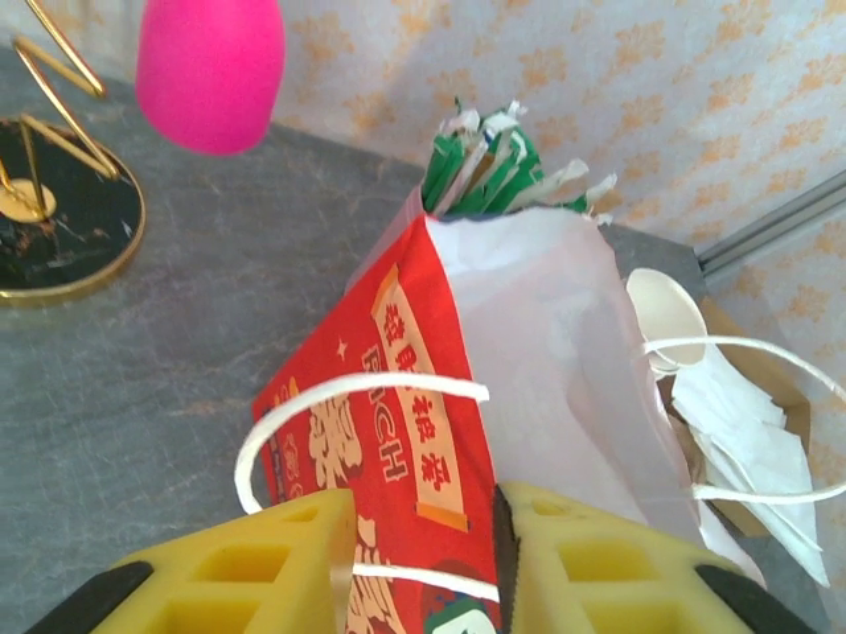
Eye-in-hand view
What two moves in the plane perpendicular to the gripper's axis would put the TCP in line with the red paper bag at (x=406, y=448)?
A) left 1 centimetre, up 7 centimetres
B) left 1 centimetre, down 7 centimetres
B)

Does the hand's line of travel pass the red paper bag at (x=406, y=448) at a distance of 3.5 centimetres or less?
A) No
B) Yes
A)

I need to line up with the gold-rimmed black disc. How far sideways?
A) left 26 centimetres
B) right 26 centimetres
A)

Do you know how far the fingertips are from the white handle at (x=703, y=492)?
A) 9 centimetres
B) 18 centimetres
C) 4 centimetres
B)

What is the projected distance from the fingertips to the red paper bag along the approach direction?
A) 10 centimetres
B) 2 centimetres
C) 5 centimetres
A)

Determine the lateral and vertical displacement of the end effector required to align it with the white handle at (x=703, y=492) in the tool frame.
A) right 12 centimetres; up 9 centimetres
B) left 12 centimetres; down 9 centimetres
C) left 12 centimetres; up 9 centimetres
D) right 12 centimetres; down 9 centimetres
D)

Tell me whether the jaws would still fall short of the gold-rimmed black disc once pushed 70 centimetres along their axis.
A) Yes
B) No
B)

